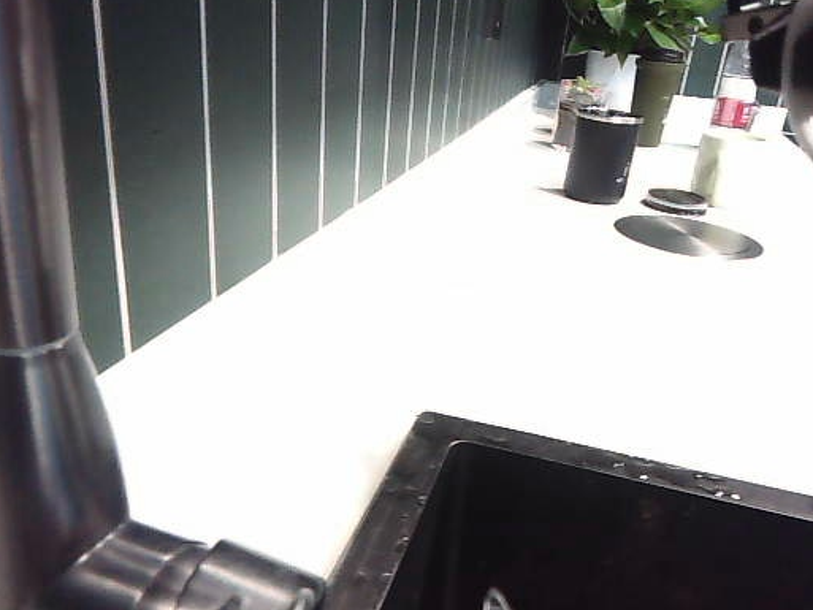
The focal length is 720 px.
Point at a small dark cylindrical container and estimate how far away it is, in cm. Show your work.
Location: (604, 133)
Edge pixels: (594, 201), (610, 111)
Apparent size = √((610 − 594)² + (201 − 111)²) = 91 px
Real size ≈ 11.3 cm
Depth = focal length × real size ÷ apparent size = 720 × 11.3 ÷ 91 = 89.4 cm
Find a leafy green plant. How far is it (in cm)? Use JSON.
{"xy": [633, 0], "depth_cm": 151.9}
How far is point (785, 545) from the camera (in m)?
0.374
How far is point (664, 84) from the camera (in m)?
1.358
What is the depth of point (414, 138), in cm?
75.4
